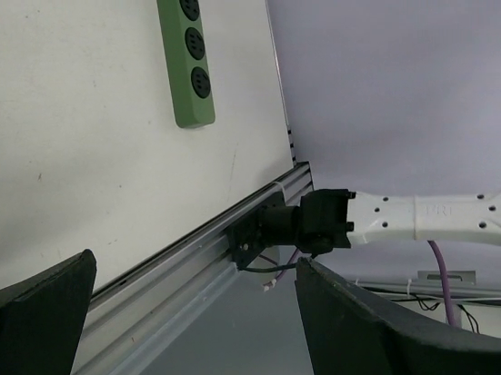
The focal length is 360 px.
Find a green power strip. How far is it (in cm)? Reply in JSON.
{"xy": [183, 35], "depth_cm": 40.0}
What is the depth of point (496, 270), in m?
0.694
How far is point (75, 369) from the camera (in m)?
0.304
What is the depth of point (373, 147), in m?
0.721
